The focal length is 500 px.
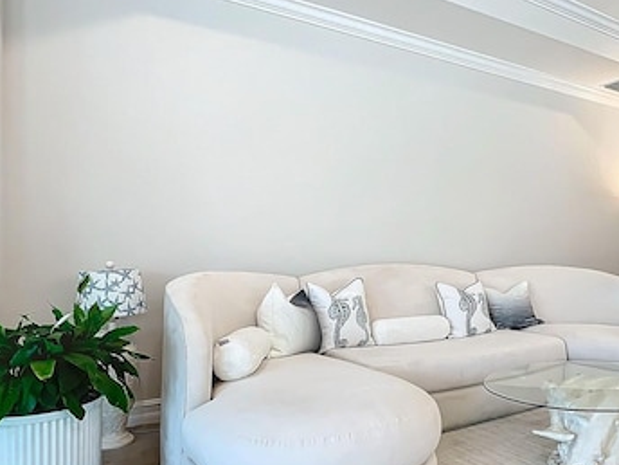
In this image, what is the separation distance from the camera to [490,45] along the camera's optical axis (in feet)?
13.1

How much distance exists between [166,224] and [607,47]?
3824mm

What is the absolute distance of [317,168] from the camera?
3559mm

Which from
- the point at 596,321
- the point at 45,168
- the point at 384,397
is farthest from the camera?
the point at 596,321

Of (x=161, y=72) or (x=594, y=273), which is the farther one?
(x=594, y=273)

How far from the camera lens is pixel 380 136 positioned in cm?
381

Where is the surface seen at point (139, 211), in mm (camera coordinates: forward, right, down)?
(3056, -945, -109)

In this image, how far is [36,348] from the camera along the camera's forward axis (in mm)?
1790

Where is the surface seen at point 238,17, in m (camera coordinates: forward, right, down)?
(3.36, -0.42, -1.36)

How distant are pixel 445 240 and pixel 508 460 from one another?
2091 mm

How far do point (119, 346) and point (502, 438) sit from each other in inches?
76.1

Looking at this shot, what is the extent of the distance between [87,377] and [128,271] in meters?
0.88

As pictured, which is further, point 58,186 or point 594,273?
point 594,273

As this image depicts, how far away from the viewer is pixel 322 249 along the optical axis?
354cm

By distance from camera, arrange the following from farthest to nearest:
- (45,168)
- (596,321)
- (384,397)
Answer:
1. (596,321)
2. (45,168)
3. (384,397)

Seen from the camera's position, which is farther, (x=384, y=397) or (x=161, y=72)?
(x=161, y=72)

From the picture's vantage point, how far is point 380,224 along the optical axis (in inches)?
149

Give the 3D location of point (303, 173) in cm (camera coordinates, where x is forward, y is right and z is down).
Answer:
(351, -2, -40)

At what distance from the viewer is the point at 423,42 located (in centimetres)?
396

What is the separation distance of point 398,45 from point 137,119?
2021 millimetres

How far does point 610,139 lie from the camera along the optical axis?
5.01 metres

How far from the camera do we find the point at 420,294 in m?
3.40

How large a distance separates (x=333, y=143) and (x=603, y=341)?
89.2 inches
